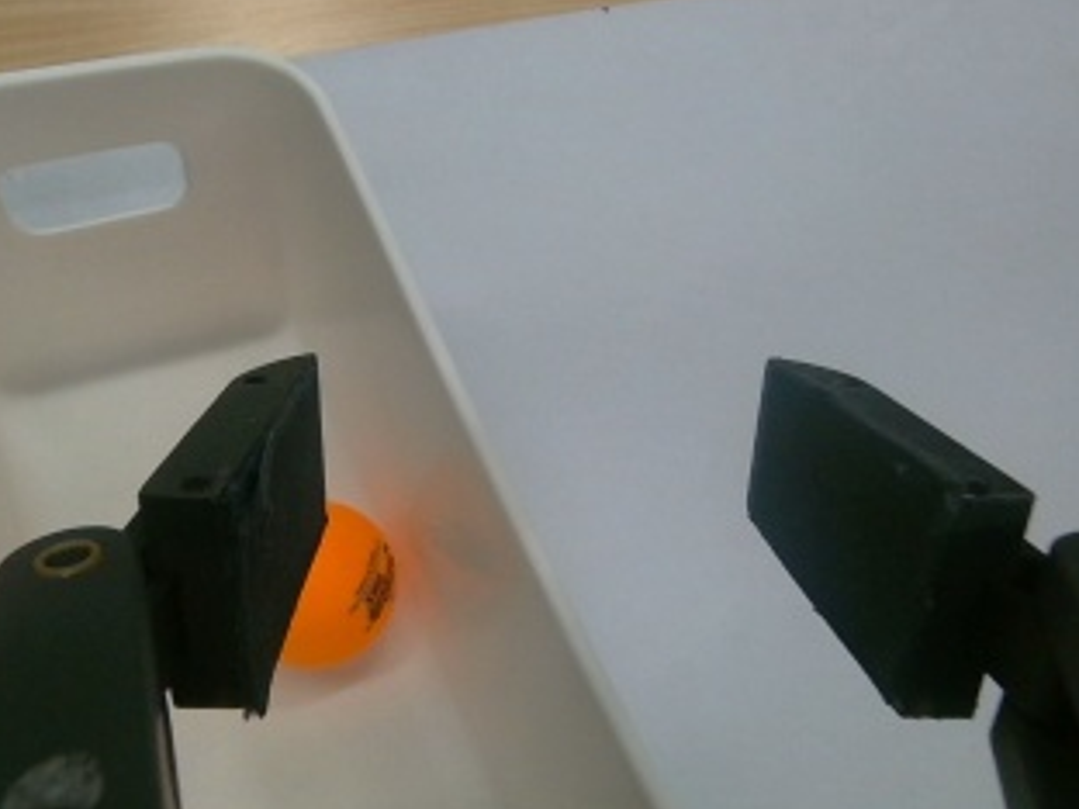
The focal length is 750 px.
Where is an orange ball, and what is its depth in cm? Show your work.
Location: (347, 596)
Edge pixels: (325, 666), (371, 525)
Size in pixels = √((371 − 325)² + (666 − 525)²) = 148 px
Actual size ≈ 3.7 cm
Distance = focal length × actual size / size in pixels = 750 × 3.7 / 148 = 18.8 cm
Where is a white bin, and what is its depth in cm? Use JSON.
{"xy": [29, 347], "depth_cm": 20.4}
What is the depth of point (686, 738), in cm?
21.3
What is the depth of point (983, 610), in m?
0.071
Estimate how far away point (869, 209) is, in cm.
32.5
